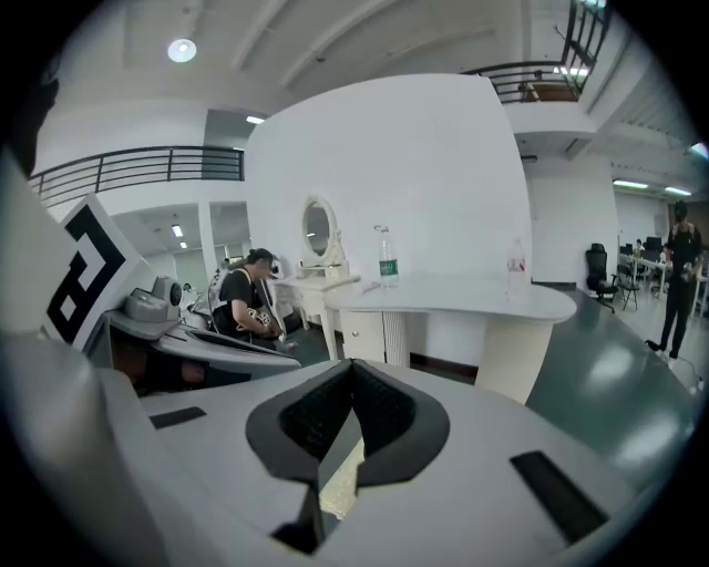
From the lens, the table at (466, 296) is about 61.0 centimeters away.
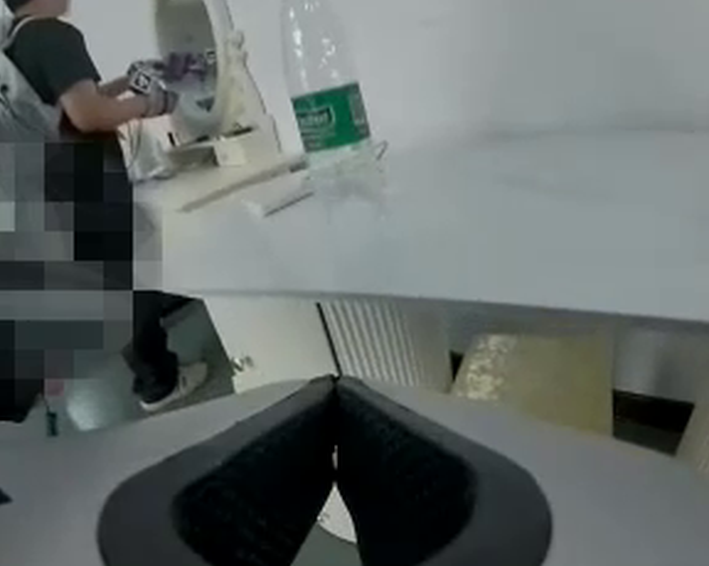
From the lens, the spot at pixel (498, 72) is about 62.5 centimeters away.
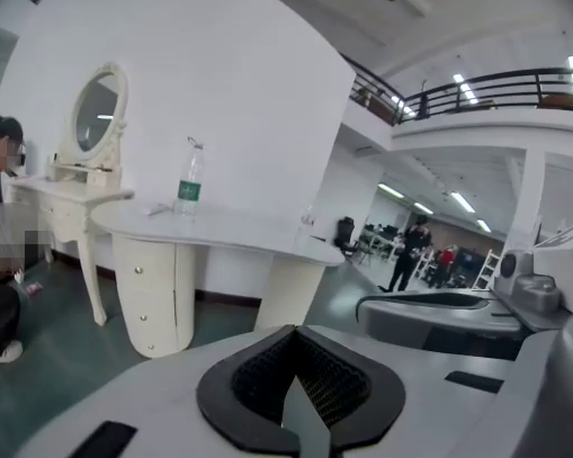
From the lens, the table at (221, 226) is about 73.9 centimeters away.
